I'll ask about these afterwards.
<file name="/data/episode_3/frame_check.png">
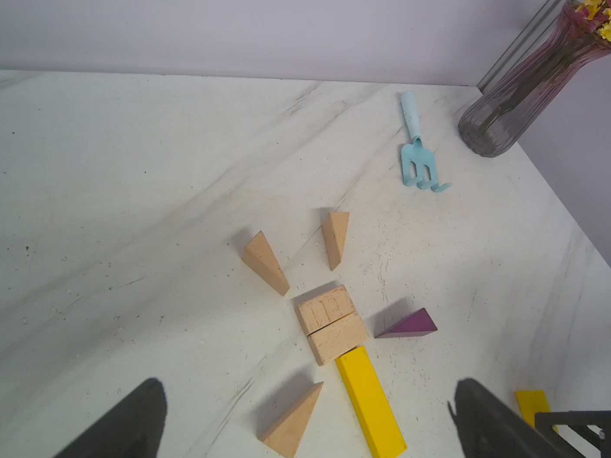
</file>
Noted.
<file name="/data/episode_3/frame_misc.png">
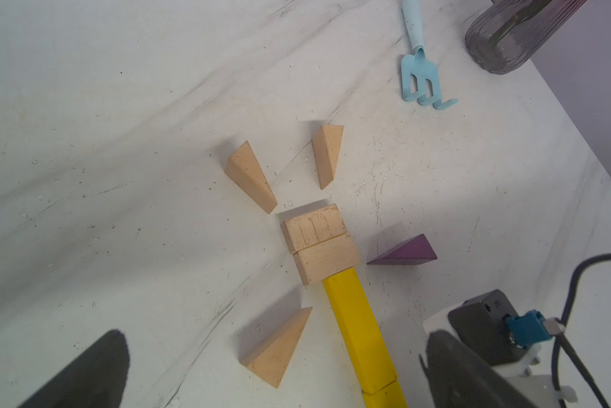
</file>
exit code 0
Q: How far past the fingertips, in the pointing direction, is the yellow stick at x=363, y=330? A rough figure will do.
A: 5 in
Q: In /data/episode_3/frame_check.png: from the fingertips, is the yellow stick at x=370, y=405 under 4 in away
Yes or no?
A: No
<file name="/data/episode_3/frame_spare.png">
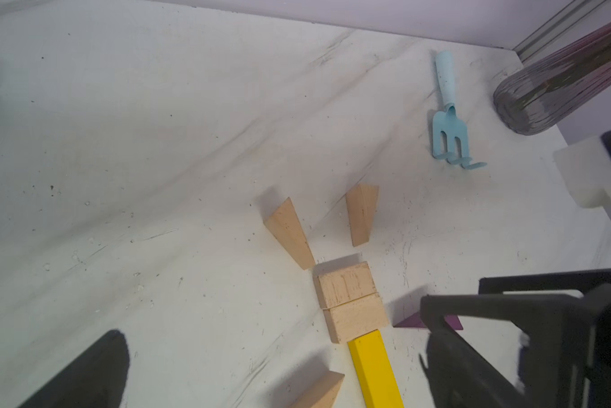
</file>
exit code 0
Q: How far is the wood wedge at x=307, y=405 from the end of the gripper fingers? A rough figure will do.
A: 7 in
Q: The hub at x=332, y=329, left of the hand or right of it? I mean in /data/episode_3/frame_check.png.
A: Right
